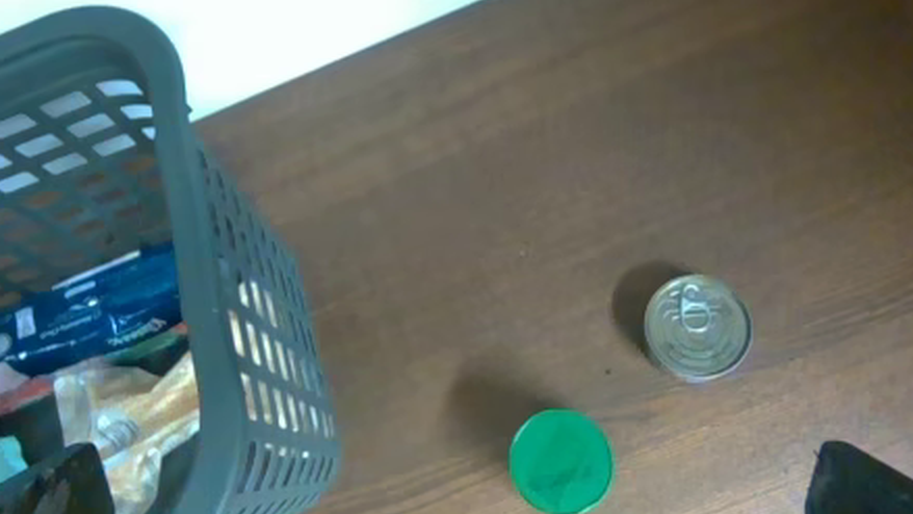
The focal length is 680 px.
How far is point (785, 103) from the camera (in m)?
0.577
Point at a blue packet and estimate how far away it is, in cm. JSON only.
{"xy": [107, 309], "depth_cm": 50.3}
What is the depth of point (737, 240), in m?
0.541
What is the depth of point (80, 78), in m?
0.389
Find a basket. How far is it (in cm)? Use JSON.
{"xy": [15, 163], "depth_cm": 43.1}
